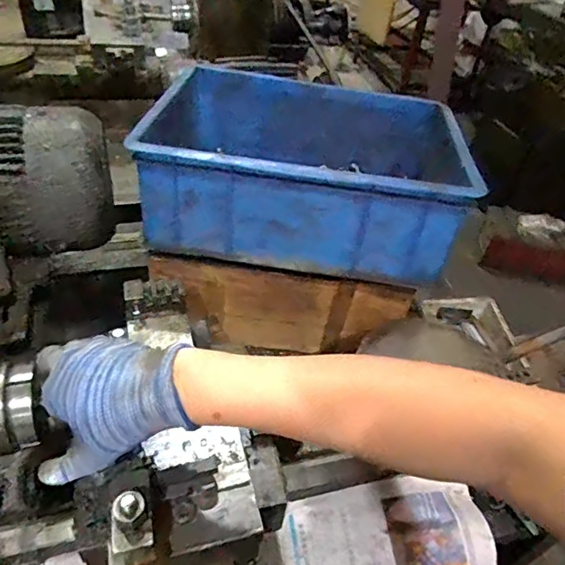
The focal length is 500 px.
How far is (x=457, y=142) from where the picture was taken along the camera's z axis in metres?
0.650

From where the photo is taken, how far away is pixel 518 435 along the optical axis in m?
0.262

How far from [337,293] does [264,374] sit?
0.361 m

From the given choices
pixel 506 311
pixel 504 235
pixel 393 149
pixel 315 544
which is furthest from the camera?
pixel 506 311

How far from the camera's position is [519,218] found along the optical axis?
216.3 centimetres

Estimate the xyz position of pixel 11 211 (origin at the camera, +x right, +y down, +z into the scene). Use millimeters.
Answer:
(-325, -85, 599)

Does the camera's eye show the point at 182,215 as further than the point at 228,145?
No

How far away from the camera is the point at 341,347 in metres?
0.727

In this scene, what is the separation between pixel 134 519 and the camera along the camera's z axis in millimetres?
327

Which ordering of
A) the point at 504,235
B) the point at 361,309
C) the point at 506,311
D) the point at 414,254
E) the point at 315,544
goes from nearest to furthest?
1. the point at 315,544
2. the point at 414,254
3. the point at 361,309
4. the point at 504,235
5. the point at 506,311

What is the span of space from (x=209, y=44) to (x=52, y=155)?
2.402ft

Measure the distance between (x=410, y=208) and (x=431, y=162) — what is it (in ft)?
0.751

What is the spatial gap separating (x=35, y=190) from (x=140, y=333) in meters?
0.225

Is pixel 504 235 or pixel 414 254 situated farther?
pixel 504 235

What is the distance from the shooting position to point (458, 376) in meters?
0.301

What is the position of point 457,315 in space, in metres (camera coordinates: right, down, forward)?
(0.292, 0.056, 0.836)

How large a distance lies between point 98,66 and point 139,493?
1.018 meters

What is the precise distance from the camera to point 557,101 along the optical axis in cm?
219.8

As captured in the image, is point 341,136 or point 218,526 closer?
point 218,526

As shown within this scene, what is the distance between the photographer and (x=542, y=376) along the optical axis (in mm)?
1879

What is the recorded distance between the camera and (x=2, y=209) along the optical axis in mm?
593

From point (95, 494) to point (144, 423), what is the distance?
0.154m

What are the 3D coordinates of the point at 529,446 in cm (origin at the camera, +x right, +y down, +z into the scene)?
(12.8, 8.5, 25.9)
